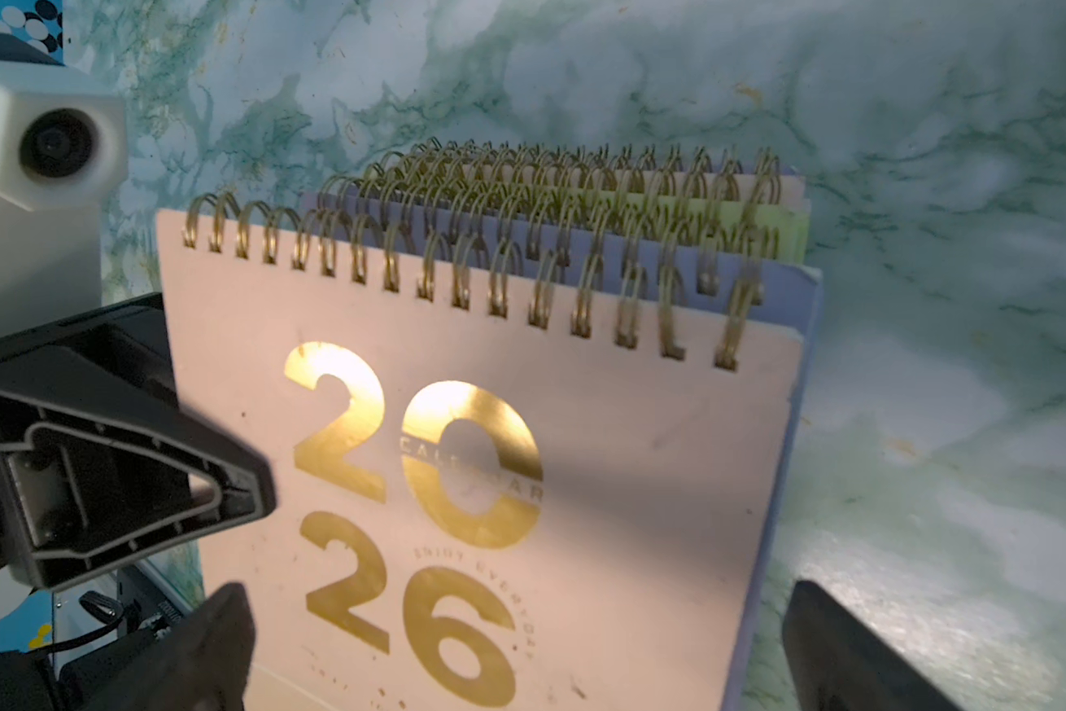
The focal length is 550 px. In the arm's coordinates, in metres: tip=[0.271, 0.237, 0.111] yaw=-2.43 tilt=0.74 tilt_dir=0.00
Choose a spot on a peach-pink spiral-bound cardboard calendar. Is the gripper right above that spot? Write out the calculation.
Peach-pink spiral-bound cardboard calendar: at (646, 502)
Going straight down, the gripper lands at: (569, 562)
Gap right in the picture ~ 0.017 m
Gap up in the picture ~ 0.016 m
Picture right, in the arm's axes = (cos(yaw), sin(yaw)) = (cos(-2.43), sin(-2.43)) = (-0.757, -0.653)
Picture up, in the arm's axes = (-sin(yaw), cos(yaw)) = (0.653, -0.757)
Move = gap right * picture right + gap up * picture up = 0.017 * (-0.757, -0.653) + 0.016 * (0.653, -0.757) = (-0.002, -0.023) m
New position = tip + move = (0.271, 0.237) + (-0.002, -0.023) = (0.269, 0.214) m
Length of the move = sqrt((-0.002)**2 + (-0.023)**2) = 0.023 m
Lined up (within 0.02 m)? 0.023 >= 0.02, so no
